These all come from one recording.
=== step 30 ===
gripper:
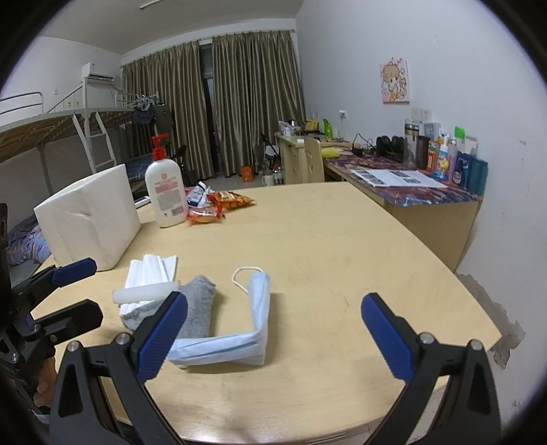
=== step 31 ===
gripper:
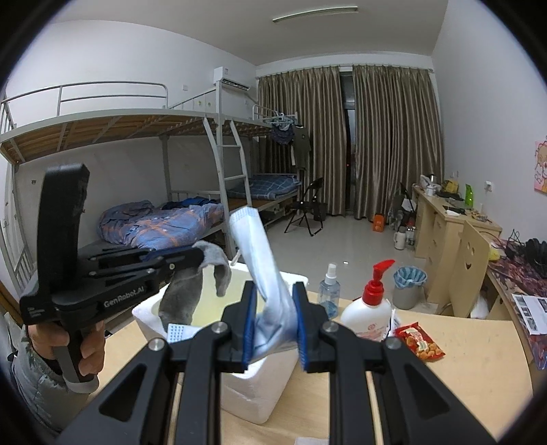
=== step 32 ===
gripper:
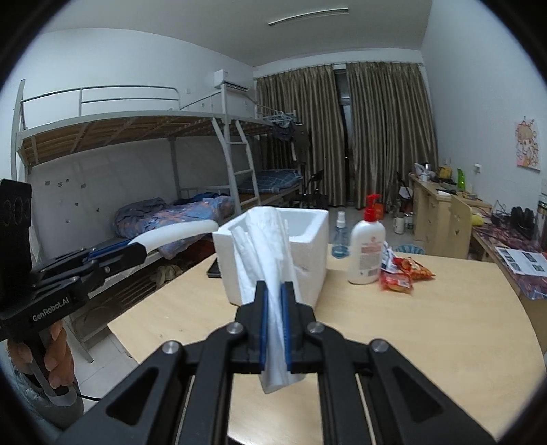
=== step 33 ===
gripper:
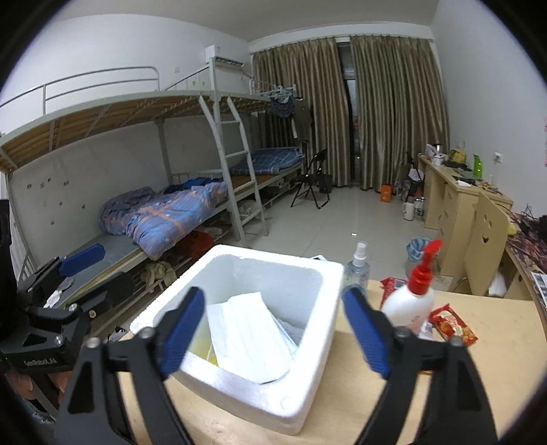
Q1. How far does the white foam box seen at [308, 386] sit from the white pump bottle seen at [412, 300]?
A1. 14.9 cm.

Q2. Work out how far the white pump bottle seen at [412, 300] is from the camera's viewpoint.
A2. 18.3 cm.

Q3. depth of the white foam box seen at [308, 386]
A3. 11.0 cm.

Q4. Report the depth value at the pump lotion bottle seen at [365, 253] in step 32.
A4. 39.9 cm.

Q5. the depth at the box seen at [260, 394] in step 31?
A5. 16.0 cm.

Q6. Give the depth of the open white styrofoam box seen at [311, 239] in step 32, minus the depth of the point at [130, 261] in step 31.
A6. 12.4 cm.

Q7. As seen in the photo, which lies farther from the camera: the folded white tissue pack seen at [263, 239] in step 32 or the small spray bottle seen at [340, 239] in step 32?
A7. The small spray bottle.

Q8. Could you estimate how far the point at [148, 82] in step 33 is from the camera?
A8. 165.8 cm.

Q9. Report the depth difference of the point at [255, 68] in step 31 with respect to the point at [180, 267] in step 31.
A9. 311.5 cm.

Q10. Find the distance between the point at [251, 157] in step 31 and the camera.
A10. 370.4 cm.

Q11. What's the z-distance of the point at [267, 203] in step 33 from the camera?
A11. 276.5 cm.

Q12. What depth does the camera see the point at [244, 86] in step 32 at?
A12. 330.9 cm.

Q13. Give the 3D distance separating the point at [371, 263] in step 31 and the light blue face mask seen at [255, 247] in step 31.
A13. 214.9 cm.

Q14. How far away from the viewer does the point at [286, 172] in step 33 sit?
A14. 295.4 cm.

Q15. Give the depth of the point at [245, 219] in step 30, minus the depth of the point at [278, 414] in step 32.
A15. 23.4 cm.

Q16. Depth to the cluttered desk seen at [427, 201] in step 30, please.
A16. 46.2 cm.

